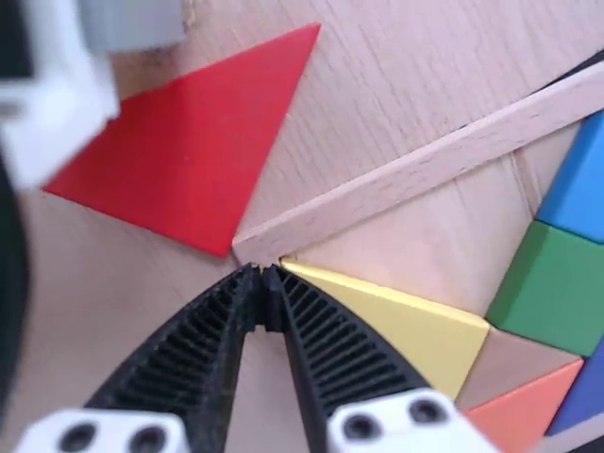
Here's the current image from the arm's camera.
Q: Quick one: depth of the point at (159, 259) (cm)? Tell me briefly.
A: Roughly 13.0 centimetres from the viewpoint.
Q: Tell me how far into the scene the square wooden tray seen at (424, 159) sits, measured from the camera. Report lengths in cm. Tell me briefly.
A: Looks like 12.8 centimetres.
Q: Give me the depth of the point at (51, 294). Report lengths in cm. Tell me briefly.
A: It's 13.0 centimetres away.
Q: How far is the red triangle seen at (190, 152) from the point at (379, 163) (cm)? Tell me briefly.
A: roughly 5.6 centimetres
Q: How far back from the lens is the yellow triangle seen at (406, 327) (cm)? Tell me briefly.
A: Roughly 13.4 centimetres from the viewpoint.
Q: How far away from the viewer does the red triangle seen at (190, 152) sit (cm)? Tell me briefly.
A: 12.3 centimetres from the camera.
Q: From where this photo was taken, how far away is the point at (146, 144) (cm)? Tell me briefly.
A: The depth is 12.2 centimetres.
